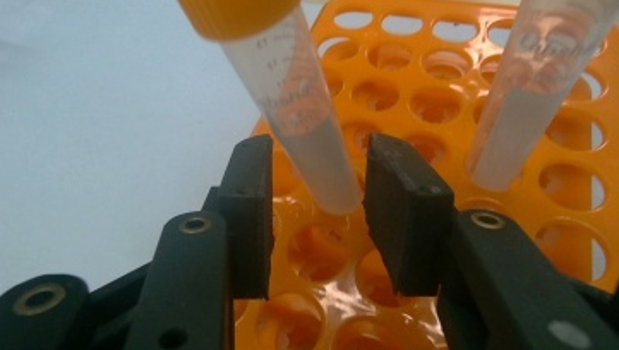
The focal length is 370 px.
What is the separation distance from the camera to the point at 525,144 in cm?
10.2

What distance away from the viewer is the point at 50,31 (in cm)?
28.2

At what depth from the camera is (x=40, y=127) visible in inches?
8.88

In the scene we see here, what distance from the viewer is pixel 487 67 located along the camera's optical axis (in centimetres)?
14.8

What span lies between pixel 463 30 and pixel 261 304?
0.142 metres

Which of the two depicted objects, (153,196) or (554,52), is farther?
(153,196)

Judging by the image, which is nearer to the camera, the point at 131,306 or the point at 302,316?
the point at 131,306

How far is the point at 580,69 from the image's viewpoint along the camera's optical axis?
8.2 centimetres

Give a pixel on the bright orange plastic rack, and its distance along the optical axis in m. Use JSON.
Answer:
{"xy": [582, 205], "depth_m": 0.115}

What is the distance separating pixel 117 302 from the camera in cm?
6.1

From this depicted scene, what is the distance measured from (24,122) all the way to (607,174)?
0.979 ft

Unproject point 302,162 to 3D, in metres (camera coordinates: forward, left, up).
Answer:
(0.085, 0.002, 0.003)

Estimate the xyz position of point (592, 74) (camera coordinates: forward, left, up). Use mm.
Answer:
(141, -105, 37)

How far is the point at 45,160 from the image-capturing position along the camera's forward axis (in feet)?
0.691

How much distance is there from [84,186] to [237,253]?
166mm

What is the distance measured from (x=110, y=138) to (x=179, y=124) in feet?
0.139

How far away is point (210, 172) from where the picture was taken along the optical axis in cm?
19.3

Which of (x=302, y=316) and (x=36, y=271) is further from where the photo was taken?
(x=36, y=271)
